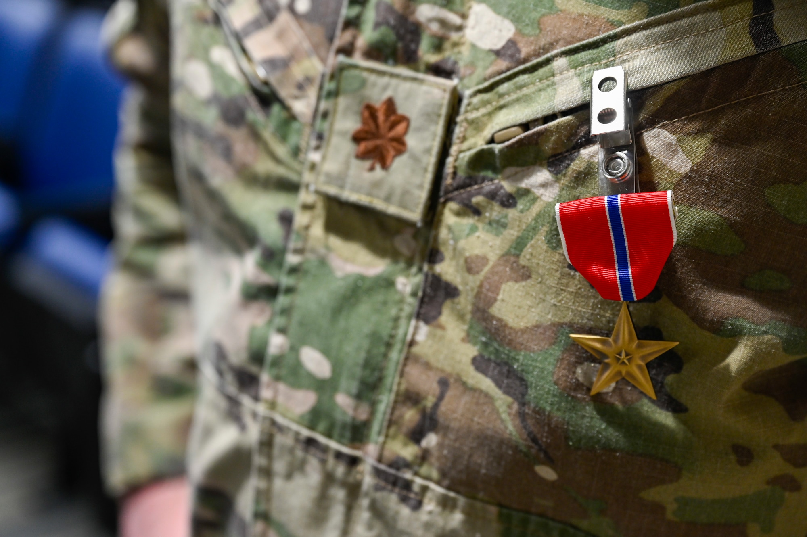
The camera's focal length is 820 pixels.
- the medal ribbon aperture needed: 3.5 centimetres
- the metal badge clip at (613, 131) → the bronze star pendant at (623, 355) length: 7.1 centimetres
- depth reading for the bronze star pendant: 26.5 centimetres
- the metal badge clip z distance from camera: 25.2 centimetres
